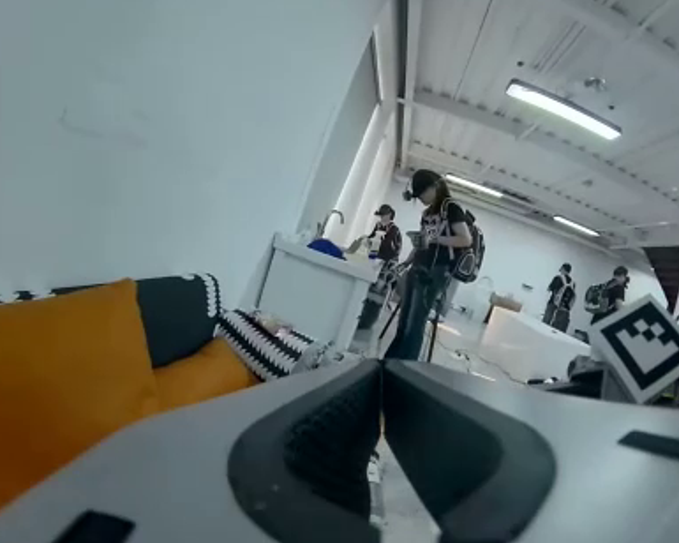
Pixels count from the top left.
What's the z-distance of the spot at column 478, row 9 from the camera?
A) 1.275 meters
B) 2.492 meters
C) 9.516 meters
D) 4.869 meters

A)

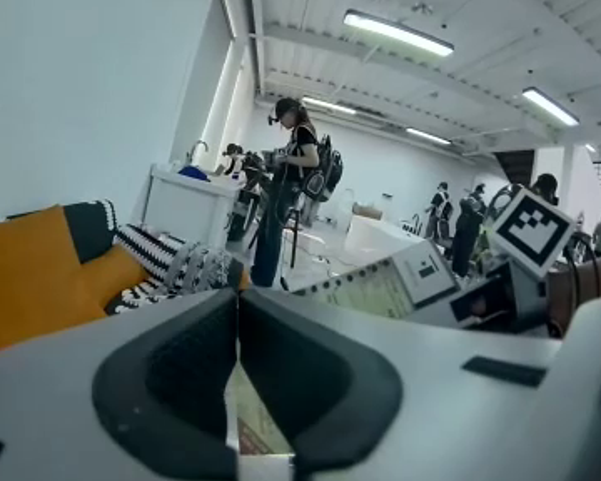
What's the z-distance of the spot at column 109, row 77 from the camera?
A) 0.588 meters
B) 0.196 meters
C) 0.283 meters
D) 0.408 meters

A)

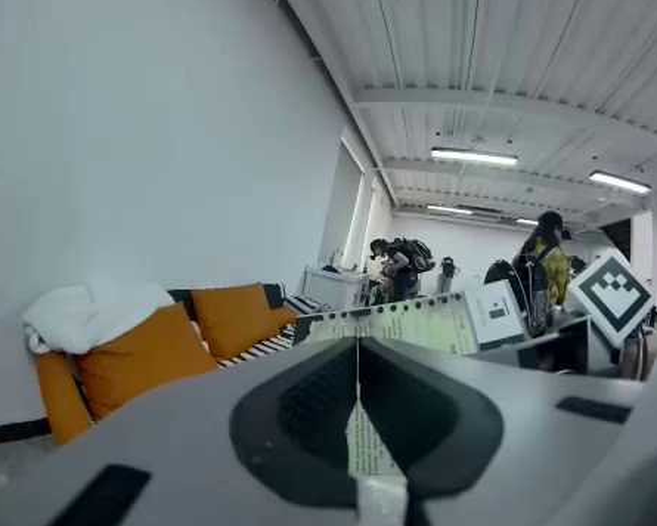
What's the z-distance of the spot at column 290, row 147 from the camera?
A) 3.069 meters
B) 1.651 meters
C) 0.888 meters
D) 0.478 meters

B)

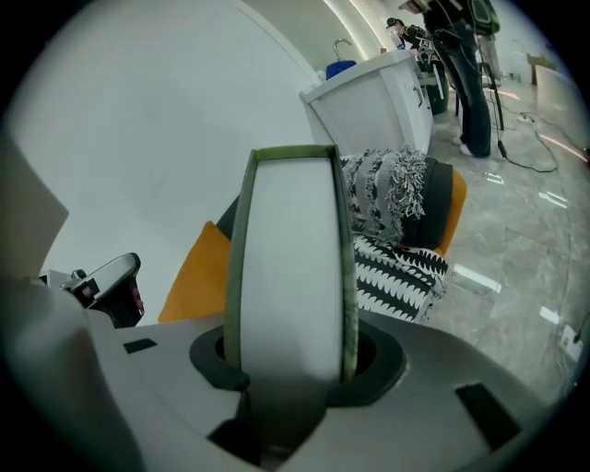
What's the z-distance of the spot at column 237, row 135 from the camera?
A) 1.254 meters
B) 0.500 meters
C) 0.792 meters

B)

